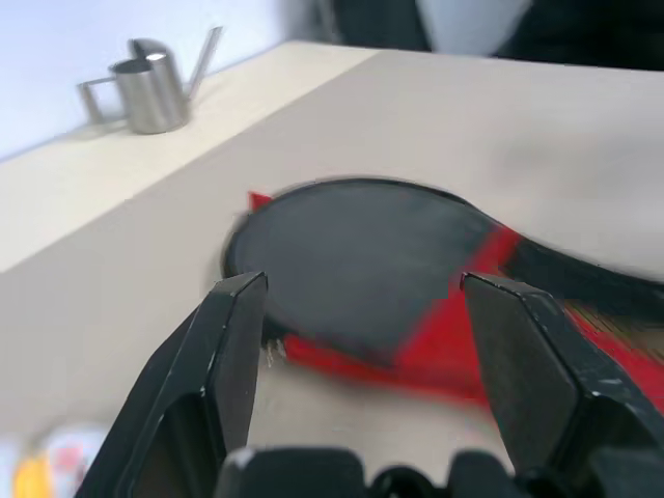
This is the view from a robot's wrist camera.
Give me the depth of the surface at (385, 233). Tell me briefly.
0.290 metres.
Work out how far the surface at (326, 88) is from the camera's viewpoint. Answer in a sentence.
Its depth is about 0.566 metres.
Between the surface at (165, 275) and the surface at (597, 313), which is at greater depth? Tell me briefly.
The surface at (165, 275).
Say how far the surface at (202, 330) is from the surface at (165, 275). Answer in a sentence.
It's about 0.234 metres.
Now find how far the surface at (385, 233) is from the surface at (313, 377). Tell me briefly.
Approximately 0.120 metres.
